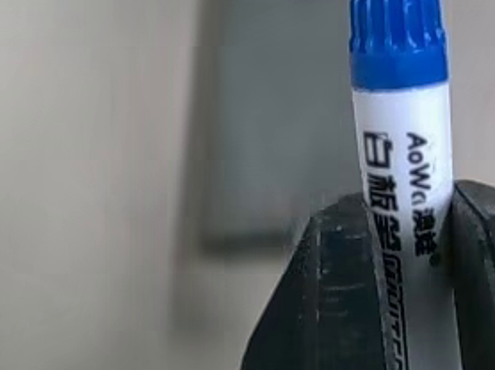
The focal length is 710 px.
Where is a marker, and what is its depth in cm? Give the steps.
Pixel: (399, 61)
Edge pixels: (363, 186), (452, 180)
Size in pixels = √((452 - 363)² + (186 - 180)²) = 89 px
Physical size ≈ 1.2 cm
Depth = focal length × physical size / size in pixels = 710 × 1.2 / 89 = 9.6 cm
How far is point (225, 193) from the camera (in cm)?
21.1
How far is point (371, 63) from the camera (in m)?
0.091
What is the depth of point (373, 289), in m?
0.074
